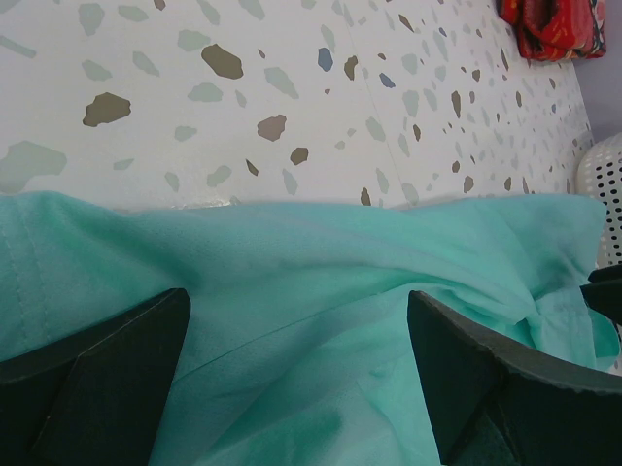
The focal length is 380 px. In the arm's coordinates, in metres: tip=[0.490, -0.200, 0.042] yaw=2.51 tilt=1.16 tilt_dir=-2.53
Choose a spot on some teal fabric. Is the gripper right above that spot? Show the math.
Teal fabric: pixel (296, 374)
Spot straight below the gripper: (264, 300)
Offset right in the image: about 0.019 m
Offset up in the image: about -0.033 m
Image right, in the arm's axes = (cos(yaw), sin(yaw)) = (cos(2.51), sin(2.51)) = (-0.807, 0.590)
Image up, in the arm's axes = (-sin(yaw), cos(yaw)) = (-0.590, -0.807)
Move = offset right * image right + offset up * image up = 0.019 * (-0.807, 0.590) + (-0.033) * (-0.590, -0.807) = (0.004, 0.038) m
New position = tip + move = (0.490, -0.200) + (0.004, 0.038) = (0.494, -0.162) m
Length of the move = sqrt(0.004^2 + 0.038^2) = 0.038 m
Lined up (within 0.02 m)? 0.038 >= 0.02, so no
